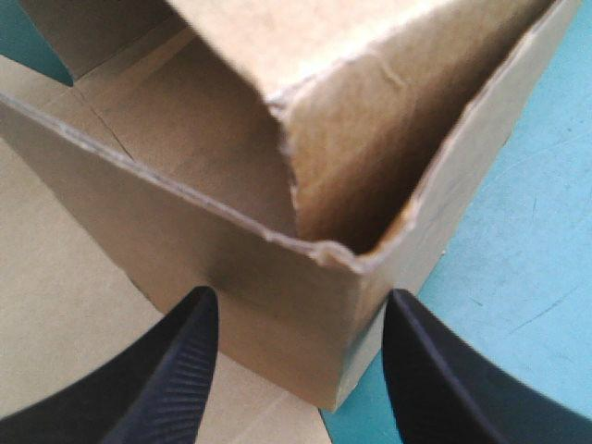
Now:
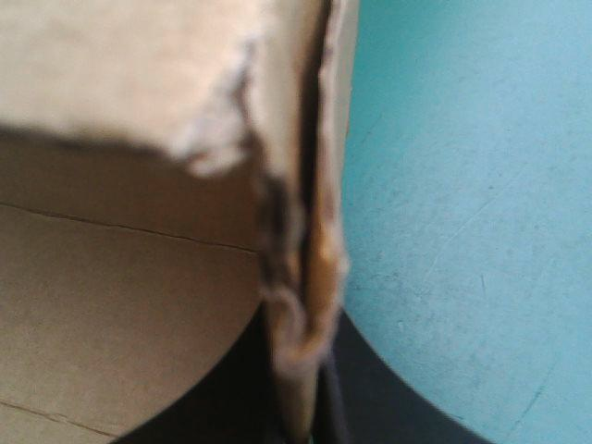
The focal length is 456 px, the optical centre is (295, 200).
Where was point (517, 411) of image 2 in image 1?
[532, 312]
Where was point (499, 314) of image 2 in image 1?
[541, 233]
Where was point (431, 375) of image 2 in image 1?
[463, 265]
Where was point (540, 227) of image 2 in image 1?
out of view
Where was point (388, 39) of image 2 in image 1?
out of view
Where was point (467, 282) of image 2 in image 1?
[520, 202]
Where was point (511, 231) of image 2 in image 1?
[575, 170]
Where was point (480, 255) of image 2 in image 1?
[540, 183]
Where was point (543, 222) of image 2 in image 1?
out of view
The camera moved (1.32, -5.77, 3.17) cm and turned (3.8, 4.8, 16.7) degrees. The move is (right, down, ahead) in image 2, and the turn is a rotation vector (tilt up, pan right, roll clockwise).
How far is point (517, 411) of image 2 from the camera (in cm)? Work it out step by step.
In image 1: (532, 312)
Lens distortion: small
With the camera's turn undone = (532, 312) rotated by (-3.8, -4.8, -16.7) degrees = (514, 273)
Shift in y = 273 - 411 = -138 px
Pixels from centre = 273 - 200 = 73 px
Depth = (focal length · move down - pixels from centre · move ahead) / shift = (456 · (-5.77) - 73 · 3.17) / (-138) = (-2631.12 - 231.41) / (-138) = -2862.53 / (-138) = 20.7 cm
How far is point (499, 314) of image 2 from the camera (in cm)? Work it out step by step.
In image 1: (541, 233)
Lens distortion: small
With the camera's turn undone = (541, 233) rotated by (-3.8, -4.8, -16.7) degrees = (498, 197)
Shift in y = 197 - 314 = -117 px
Pixels from centre = 197 - 200 = -3 px
Depth = (focal length · move down - pixels from centre · move ahead) / shift = (456 · (-5.77) - (-3) · 3.17) / (-117) = (-2631.12 - (-9.51)) / (-117) = -2621.61 / (-117) = 22.4 cm
